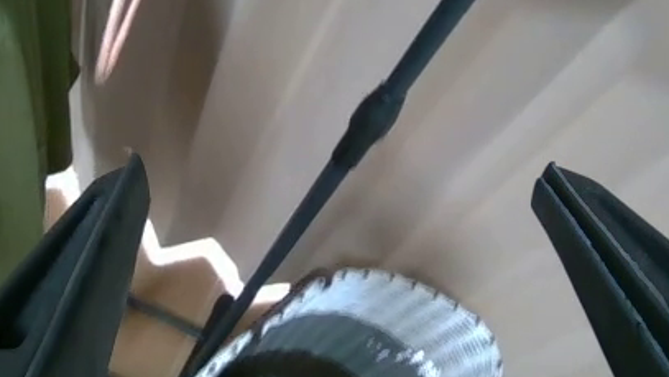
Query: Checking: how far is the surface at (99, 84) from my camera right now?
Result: 91.9 cm
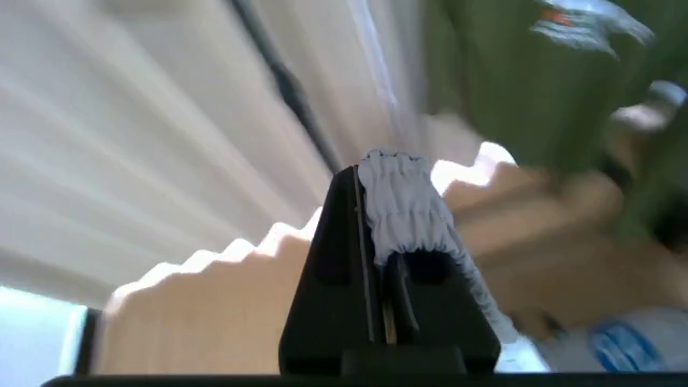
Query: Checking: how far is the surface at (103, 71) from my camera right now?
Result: 66.6 cm
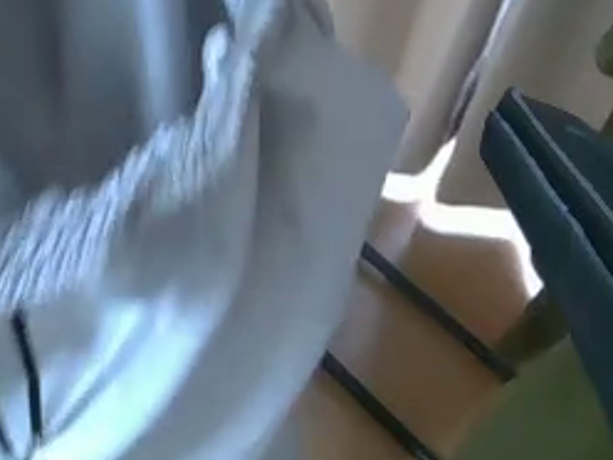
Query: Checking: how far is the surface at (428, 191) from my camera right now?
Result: 116.6 cm
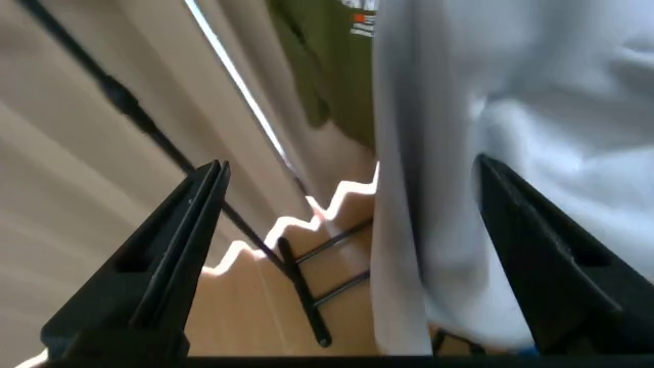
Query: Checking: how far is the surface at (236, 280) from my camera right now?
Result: 120.4 cm
